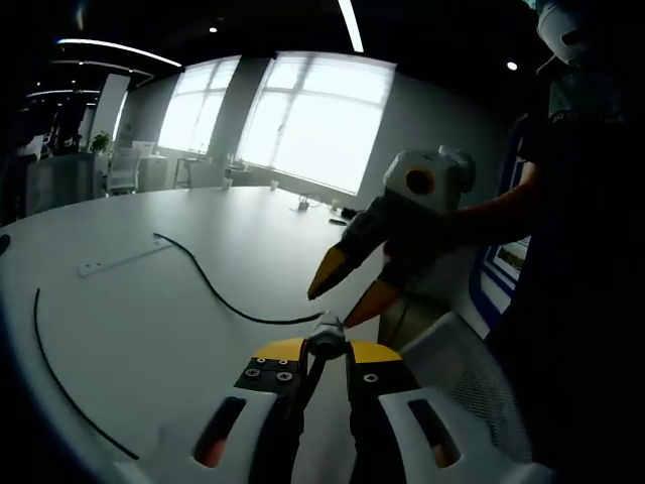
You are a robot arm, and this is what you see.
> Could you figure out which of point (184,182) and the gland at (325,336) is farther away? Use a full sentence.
Between point (184,182) and the gland at (325,336), the object deeper in the scene is point (184,182).
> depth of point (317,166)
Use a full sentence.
Point (317,166) sits 8 feet from the camera.
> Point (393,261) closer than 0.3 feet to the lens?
Nope.
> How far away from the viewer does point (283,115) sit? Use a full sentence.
The z-distance from the camera to point (283,115) is 8 feet.
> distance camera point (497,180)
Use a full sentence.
The distance from the camera to point (497,180) comes out to 6 feet.
